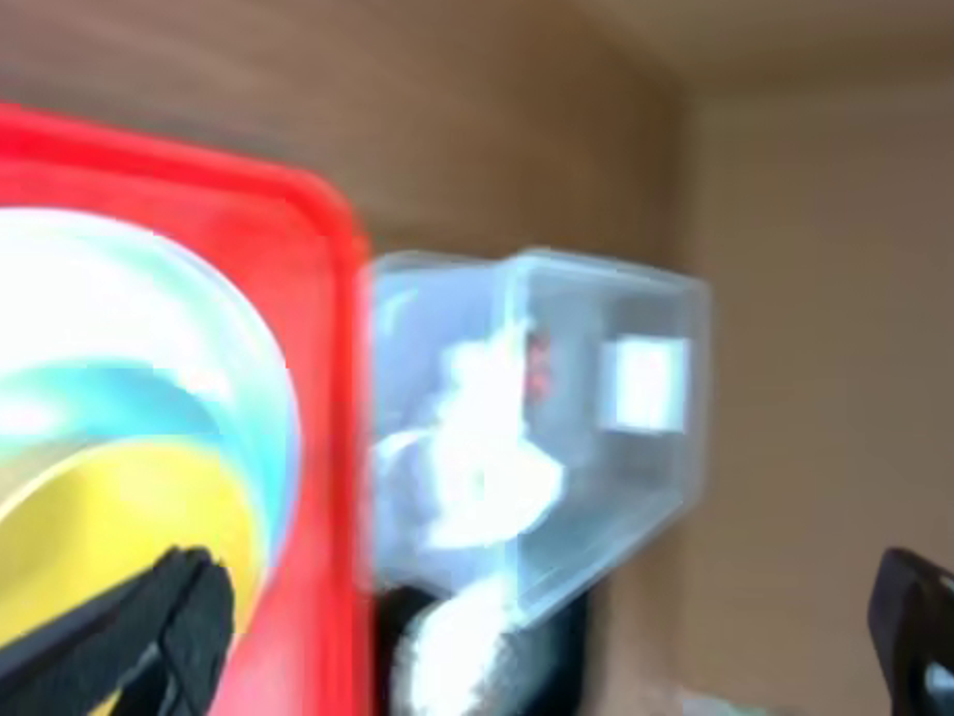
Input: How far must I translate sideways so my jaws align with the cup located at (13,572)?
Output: Left: 11.5 cm.
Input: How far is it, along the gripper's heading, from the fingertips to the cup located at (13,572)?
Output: Roughly 3.6 cm.
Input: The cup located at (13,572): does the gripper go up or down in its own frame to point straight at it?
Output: Down.
